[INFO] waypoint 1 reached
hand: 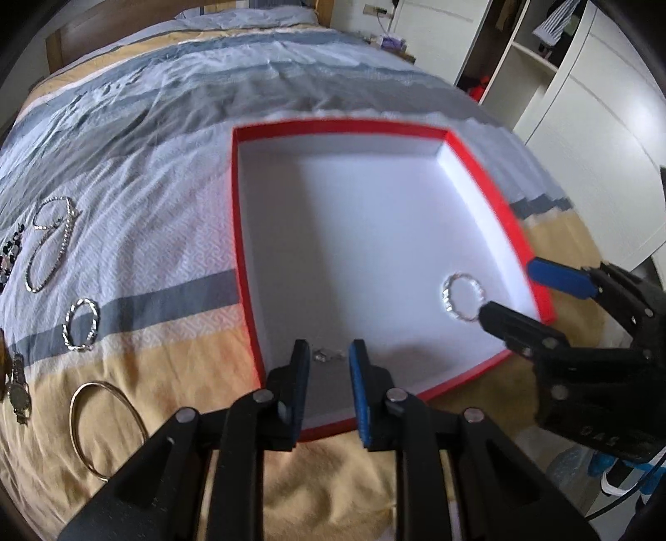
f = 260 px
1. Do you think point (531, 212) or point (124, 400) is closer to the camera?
point (124, 400)
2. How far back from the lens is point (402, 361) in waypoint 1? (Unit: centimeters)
14.5 cm
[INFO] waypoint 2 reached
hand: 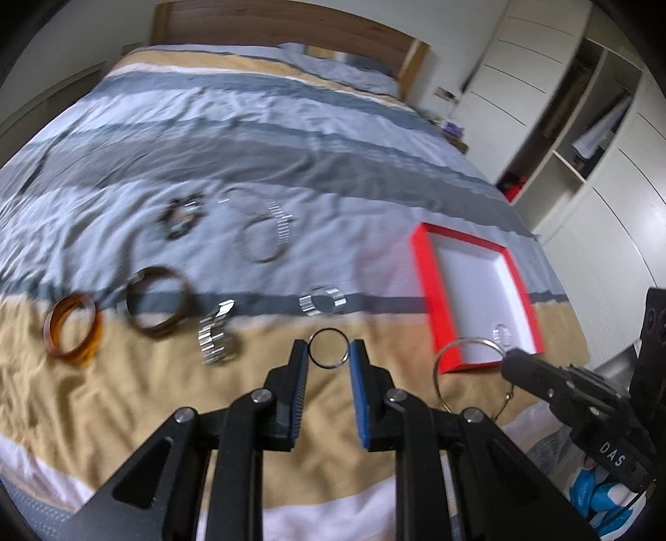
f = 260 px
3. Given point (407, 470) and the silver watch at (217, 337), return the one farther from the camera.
the silver watch at (217, 337)
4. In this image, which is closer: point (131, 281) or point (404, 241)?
point (131, 281)
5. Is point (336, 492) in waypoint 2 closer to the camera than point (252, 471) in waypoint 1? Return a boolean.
false
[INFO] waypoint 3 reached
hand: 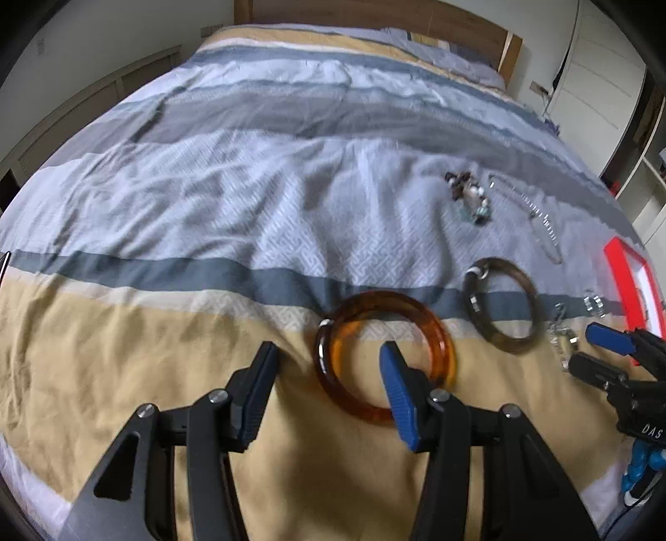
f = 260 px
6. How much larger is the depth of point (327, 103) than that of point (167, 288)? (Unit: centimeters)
17.6 cm
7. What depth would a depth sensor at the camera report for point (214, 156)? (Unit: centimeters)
20.9 cm
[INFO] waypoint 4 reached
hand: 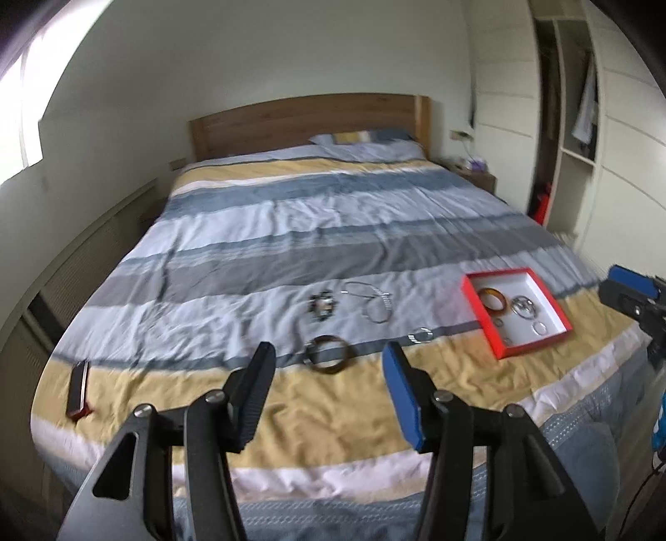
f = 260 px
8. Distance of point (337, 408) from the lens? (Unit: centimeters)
33.4 cm
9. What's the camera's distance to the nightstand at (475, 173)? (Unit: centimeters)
167.9 cm
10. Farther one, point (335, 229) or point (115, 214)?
point (115, 214)
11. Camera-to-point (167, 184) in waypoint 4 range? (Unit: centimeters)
176.4 cm
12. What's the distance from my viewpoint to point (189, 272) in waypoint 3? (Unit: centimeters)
14.0 cm
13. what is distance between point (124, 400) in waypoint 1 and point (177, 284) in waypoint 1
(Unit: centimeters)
8.1 cm
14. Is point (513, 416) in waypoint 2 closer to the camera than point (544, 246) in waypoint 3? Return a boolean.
false
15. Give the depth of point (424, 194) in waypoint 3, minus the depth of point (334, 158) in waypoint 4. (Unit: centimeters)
-127.0 cm
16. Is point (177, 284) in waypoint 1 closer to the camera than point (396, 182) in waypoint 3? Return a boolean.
true
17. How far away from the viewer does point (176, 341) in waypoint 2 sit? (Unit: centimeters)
19.0 cm
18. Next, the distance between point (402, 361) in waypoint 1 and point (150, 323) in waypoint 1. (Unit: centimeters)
15.6 cm
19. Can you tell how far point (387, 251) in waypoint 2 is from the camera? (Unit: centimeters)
34.1 cm
